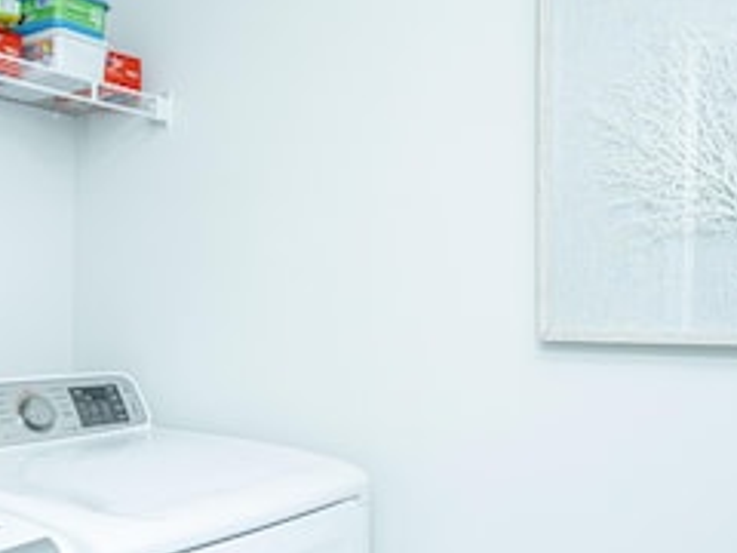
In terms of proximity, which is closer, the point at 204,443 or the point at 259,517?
the point at 259,517

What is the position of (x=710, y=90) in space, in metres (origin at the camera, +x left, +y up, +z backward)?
(-0.54, 0.30, -1.58)

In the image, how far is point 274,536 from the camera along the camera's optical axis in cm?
147

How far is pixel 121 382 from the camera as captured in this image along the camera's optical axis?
81.6 inches

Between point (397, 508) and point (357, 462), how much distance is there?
13 centimetres

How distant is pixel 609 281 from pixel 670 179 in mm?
193

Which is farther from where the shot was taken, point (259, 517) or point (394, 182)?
point (394, 182)

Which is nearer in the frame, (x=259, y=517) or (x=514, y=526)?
(x=259, y=517)

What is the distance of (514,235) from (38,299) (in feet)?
4.11

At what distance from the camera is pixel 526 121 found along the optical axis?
174 cm

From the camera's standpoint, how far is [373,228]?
1891 millimetres

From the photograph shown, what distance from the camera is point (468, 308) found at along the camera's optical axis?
1.78 metres

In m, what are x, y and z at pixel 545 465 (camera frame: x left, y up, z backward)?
(-0.31, -0.35, -1.69)

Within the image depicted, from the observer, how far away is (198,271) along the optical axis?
2.12 m

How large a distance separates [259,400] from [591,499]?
2.45ft

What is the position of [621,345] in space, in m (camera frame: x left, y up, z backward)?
(-0.43, -0.13, -1.63)

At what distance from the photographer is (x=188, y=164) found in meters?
2.15

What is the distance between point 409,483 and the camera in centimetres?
182

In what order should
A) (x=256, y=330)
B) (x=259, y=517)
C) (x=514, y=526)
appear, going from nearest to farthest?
(x=259, y=517)
(x=514, y=526)
(x=256, y=330)

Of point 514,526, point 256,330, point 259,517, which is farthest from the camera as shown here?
point 256,330

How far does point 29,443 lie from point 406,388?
0.79m

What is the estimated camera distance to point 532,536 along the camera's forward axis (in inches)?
66.8

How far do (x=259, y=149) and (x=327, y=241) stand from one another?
286mm
